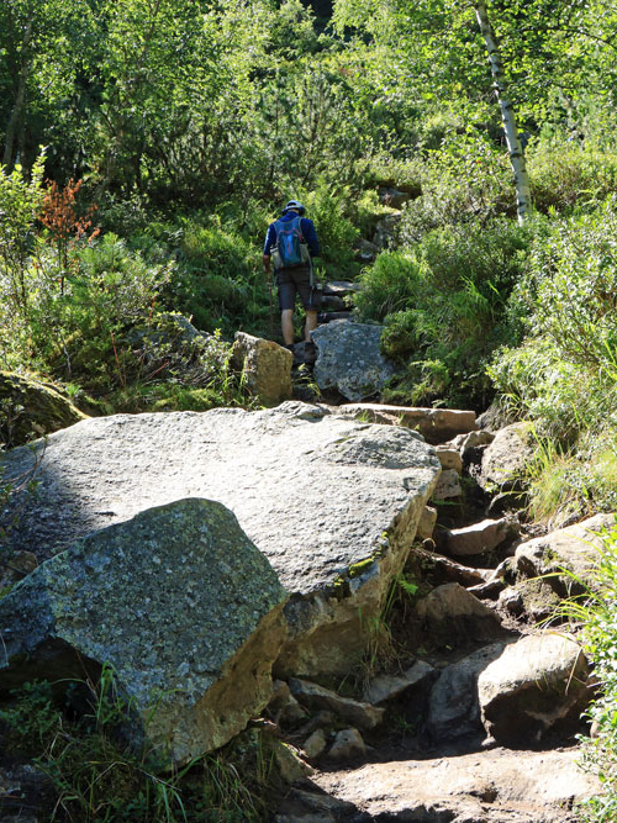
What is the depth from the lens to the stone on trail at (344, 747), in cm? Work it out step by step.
Edges: (326, 751), (368, 751)
Actual size across the line of sight ~ 21.0 cm
Size in the image = 368 - 326 = 42 px
Focal length ~ 860 px
Distance = focal length * actual size / size in the image = 860 * 21.0 / 42 = 430.0 cm
